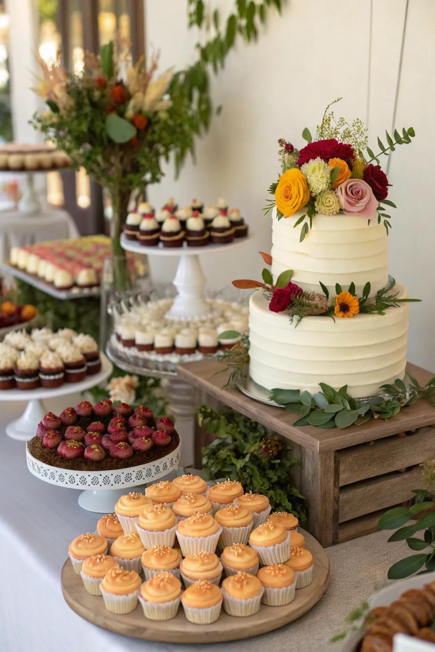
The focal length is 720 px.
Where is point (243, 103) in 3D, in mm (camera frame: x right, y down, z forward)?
(91, -793, 2576)

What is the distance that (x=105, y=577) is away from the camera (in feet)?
3.49

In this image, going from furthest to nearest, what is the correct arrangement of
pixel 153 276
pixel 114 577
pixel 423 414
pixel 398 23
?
1. pixel 153 276
2. pixel 398 23
3. pixel 423 414
4. pixel 114 577

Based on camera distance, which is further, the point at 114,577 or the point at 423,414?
the point at 423,414

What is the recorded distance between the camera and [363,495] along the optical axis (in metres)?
1.33

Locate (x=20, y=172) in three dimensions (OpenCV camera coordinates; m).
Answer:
(-1.04, -0.81, 3.83)

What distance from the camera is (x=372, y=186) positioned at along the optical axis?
4.36 feet

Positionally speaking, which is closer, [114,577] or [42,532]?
[114,577]

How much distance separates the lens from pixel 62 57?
4.83 m

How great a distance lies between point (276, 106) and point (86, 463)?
151cm

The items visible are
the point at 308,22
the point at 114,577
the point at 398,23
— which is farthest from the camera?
the point at 308,22

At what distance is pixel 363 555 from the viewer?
1282 millimetres

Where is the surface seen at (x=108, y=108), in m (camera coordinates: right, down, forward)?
(-0.36, -0.71, 2.37)

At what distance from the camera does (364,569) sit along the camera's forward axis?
1.24 meters

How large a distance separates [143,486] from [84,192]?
3.88 metres

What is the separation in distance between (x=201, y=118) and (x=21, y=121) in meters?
3.37

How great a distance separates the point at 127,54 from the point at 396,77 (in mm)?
1011

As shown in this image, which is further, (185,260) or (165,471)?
(185,260)

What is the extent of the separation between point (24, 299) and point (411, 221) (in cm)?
198

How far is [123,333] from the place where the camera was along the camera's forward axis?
209cm

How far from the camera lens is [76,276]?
301cm

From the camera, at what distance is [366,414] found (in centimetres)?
130

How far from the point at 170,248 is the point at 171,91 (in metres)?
0.77
